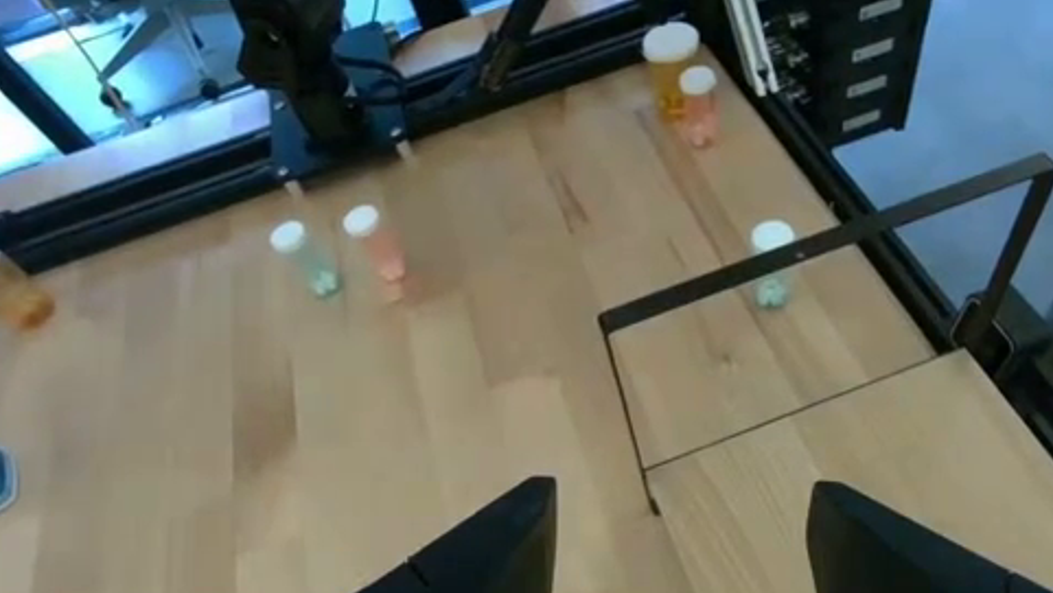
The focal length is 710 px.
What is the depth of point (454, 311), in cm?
54.2
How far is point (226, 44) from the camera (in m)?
2.345
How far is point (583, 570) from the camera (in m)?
0.419
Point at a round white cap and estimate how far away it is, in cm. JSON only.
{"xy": [670, 42], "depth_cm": 56.9}
